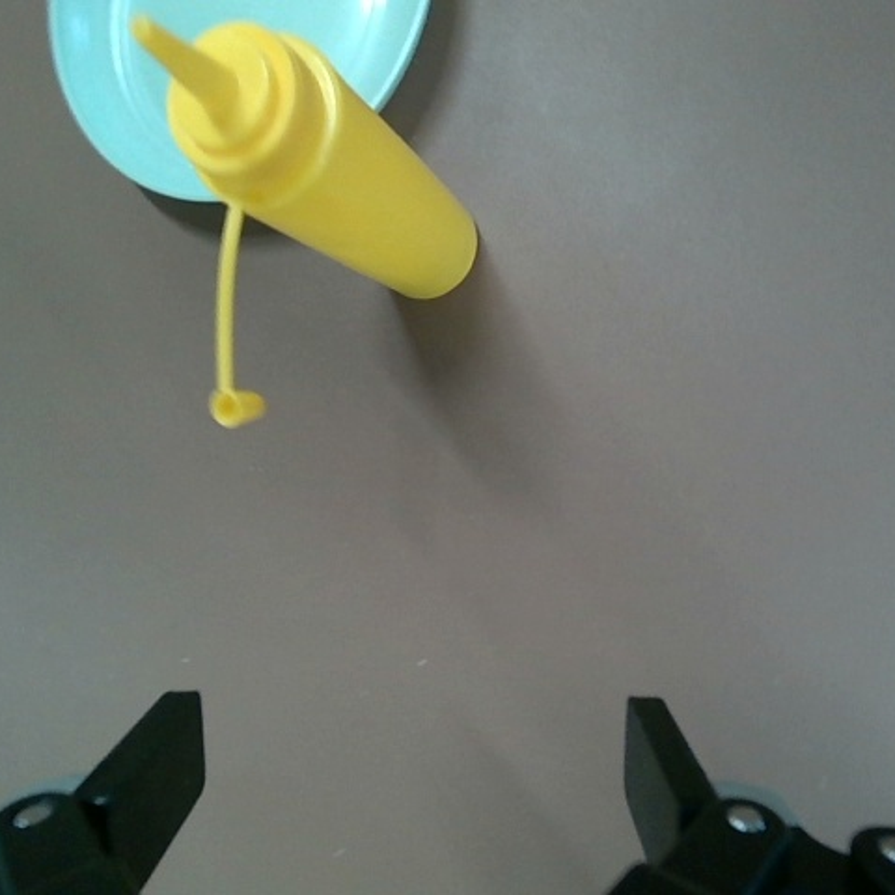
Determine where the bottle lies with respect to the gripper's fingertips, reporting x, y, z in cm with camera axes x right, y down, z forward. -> -3.9, -14.1, 1.2
